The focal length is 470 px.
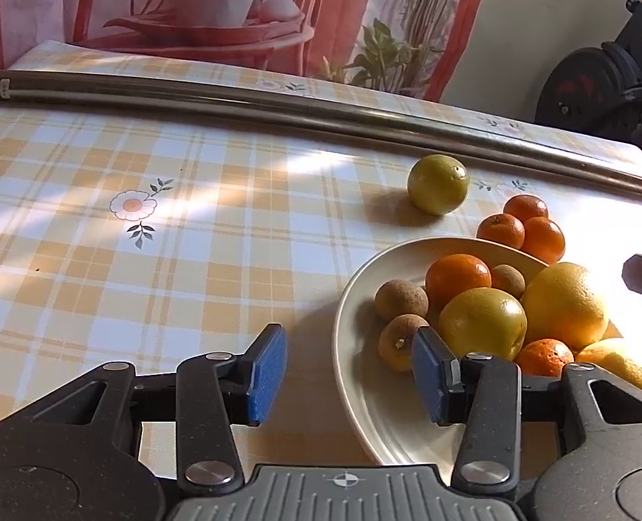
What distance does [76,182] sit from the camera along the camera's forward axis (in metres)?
0.288

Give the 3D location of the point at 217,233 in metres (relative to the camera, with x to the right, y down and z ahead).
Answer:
(-0.064, -0.016, 0.285)

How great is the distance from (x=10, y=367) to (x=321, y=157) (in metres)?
0.277

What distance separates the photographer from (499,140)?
0.424 meters

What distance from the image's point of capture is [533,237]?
0.317 metres

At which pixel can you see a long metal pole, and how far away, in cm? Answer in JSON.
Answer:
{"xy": [292, 114], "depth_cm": 38.6}

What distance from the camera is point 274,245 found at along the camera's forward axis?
0.948 ft

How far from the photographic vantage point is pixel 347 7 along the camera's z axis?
77.2 centimetres

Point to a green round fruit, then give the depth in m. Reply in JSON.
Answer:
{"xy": [438, 185], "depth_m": 0.330}

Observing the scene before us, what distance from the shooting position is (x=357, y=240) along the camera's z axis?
30.9 cm

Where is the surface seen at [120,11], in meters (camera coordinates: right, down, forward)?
(-0.277, -0.328, 0.524)

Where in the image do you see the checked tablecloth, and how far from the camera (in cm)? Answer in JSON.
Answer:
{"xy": [42, 252], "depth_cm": 23.9}

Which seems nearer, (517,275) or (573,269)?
(573,269)

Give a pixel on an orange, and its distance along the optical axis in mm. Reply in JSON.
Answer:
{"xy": [457, 278], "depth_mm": 253}

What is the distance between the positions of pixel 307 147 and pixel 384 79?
0.667m

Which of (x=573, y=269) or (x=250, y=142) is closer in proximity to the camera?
(x=573, y=269)

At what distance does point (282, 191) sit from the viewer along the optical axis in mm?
331

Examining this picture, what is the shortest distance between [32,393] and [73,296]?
0.062 meters

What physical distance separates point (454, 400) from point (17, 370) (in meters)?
0.195

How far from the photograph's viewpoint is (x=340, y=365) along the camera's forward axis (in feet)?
0.657

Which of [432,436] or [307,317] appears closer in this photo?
[432,436]

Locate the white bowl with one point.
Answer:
(356, 364)
